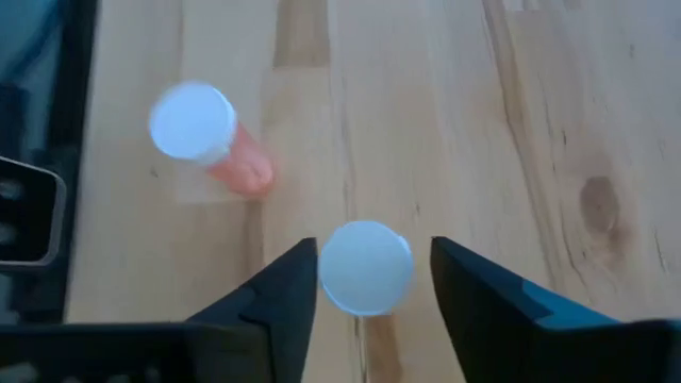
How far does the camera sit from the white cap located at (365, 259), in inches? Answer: That's 3.9 in.
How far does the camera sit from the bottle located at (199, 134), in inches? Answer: That's 4.3 in.
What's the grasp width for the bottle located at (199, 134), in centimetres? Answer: That'd be about 2.1 cm.
